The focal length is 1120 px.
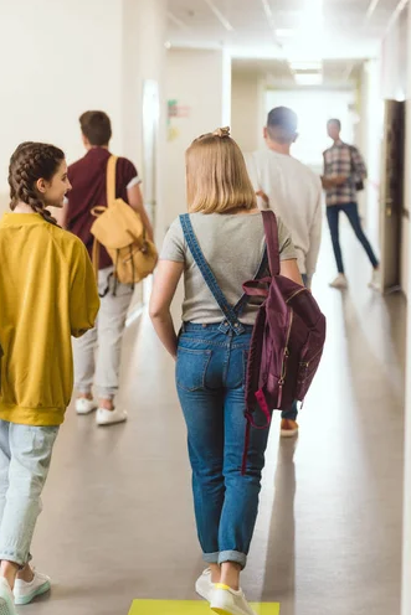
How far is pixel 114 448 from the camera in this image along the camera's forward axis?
215 inches

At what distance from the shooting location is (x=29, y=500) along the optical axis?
3384 mm

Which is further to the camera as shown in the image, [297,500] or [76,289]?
[297,500]

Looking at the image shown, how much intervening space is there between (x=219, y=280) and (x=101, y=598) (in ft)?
3.71

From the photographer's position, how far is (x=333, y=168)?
11914 millimetres

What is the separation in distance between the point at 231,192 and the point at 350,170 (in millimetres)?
8765

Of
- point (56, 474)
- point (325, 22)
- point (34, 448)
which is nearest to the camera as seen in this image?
point (34, 448)

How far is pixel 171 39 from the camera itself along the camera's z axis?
1702 centimetres

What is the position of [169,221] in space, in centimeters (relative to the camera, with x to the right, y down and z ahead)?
(-60, -145, 1872)

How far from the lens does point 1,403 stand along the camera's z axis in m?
3.41

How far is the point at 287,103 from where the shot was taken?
38.7 meters

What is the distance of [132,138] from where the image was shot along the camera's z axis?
980 centimetres

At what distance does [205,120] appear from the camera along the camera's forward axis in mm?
18828

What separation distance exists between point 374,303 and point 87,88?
139 inches

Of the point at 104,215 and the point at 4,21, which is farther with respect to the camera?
the point at 4,21

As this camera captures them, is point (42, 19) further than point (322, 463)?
Yes

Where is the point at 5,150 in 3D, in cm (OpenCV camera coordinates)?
(-165, -130, 925)

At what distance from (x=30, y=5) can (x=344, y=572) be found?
6.55m

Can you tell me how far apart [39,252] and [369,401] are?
11.7ft

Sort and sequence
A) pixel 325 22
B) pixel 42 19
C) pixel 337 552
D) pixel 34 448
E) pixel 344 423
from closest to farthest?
pixel 34 448 < pixel 337 552 < pixel 344 423 < pixel 42 19 < pixel 325 22

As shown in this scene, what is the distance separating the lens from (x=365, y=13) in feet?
45.3

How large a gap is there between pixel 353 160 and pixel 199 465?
348 inches

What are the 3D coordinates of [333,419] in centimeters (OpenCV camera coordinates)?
(70, 62, 613)
